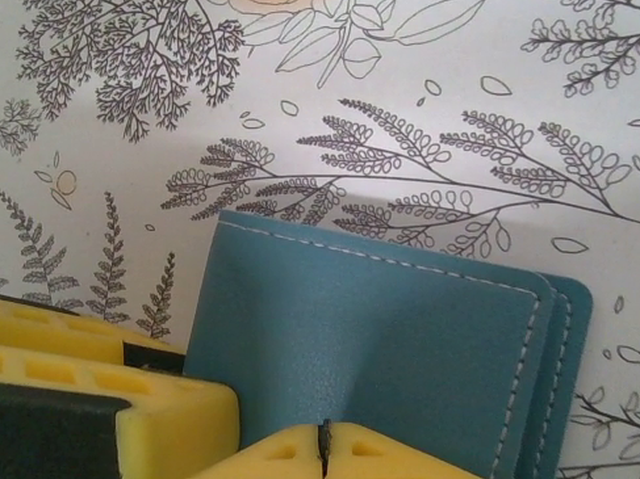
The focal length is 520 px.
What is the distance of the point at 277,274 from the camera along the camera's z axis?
0.352ft

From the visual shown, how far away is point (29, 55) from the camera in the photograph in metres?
0.160

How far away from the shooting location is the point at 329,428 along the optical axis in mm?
86

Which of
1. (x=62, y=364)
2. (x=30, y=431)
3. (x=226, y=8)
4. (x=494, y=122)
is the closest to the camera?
(x=30, y=431)

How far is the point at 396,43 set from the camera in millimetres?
119

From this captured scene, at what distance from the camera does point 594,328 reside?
0.100 meters

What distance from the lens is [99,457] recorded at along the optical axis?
69mm

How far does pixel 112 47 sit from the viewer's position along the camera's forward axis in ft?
0.487

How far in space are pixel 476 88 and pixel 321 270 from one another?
52 millimetres

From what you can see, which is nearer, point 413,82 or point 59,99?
point 413,82

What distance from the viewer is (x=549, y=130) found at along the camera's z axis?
0.348 ft

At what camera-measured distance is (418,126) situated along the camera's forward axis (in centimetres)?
11.6

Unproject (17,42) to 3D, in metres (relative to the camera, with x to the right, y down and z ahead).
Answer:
(-0.096, -0.062, 0.162)

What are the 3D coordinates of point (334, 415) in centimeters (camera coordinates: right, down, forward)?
(0.3, 3.5, 10.0)

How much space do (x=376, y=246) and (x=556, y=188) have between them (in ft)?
0.128

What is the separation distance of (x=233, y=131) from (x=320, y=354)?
63 mm

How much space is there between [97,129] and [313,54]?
2.64 inches

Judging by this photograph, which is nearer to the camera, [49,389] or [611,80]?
[49,389]

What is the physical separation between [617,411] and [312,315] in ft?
0.202

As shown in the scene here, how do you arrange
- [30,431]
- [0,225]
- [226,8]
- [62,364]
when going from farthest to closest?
1. [0,225]
2. [226,8]
3. [62,364]
4. [30,431]

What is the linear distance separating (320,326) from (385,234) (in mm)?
27

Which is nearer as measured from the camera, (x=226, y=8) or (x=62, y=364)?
(x=62, y=364)

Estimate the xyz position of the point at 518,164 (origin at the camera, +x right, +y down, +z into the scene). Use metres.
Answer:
(0.041, -0.016, 0.107)
